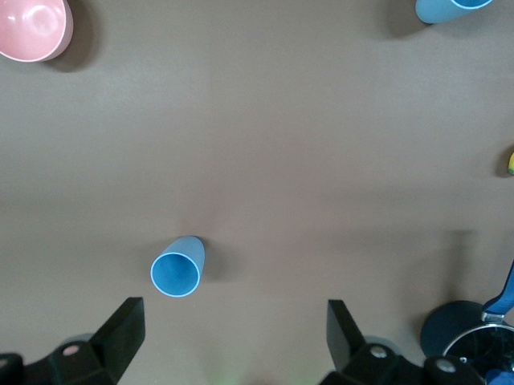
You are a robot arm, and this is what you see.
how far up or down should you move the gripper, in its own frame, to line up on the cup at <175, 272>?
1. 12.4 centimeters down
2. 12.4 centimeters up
1.

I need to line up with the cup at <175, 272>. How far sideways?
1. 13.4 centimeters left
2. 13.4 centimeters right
1.

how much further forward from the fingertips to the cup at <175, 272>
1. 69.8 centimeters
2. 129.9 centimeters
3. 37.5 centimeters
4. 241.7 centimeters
3.

